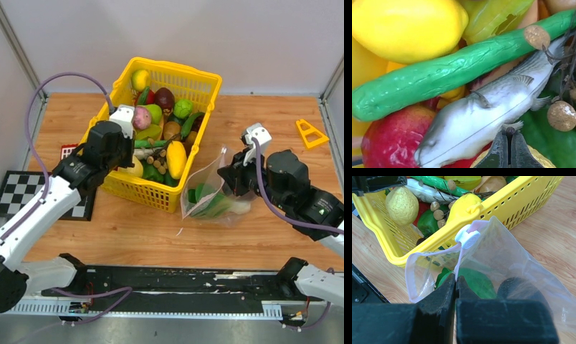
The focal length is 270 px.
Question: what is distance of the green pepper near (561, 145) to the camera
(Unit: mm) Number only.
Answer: 203

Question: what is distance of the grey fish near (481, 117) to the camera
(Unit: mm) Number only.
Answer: 184

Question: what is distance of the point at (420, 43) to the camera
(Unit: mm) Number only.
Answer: 213

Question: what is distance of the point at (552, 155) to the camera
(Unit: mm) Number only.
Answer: 205

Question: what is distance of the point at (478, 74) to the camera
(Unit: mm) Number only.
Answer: 226

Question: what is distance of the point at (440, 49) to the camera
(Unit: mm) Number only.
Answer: 220

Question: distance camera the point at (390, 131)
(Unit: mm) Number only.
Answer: 210

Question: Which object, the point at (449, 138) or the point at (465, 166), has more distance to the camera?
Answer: point at (465, 166)

